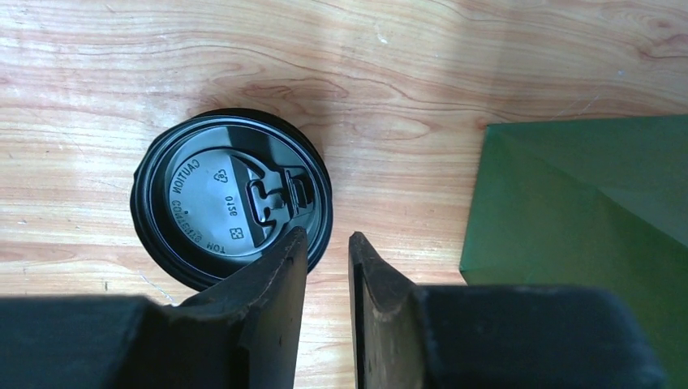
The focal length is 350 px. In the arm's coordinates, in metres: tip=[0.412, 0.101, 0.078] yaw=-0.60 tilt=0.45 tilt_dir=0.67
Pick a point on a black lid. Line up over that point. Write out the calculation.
Black lid: pixel (233, 178)
Where the gripper would land: (322, 212)
Gap right in the picture ≈ -0.041 m
Gap up in the picture ≈ 0.017 m
Picture right, in the arm's axes = (cos(yaw), sin(yaw)) = (cos(-0.60), sin(-0.60)) = (0.825, -0.565)
Picture up, in the arm's axes = (-sin(yaw), cos(yaw)) = (0.565, 0.825)
Move = gap right · picture right + gap up · picture up = -0.041 · (0.825, -0.565) + 0.017 · (0.565, 0.825) = (-0.024, 0.037) m
New position = tip + move = (0.412, 0.101) + (-0.024, 0.037) = (0.388, 0.138) m
Length of the move = √((-0.024)² + 0.037²) = 0.044 m
Already lined up (within 0.02 m)? 0.044 ≥ 0.02, so no
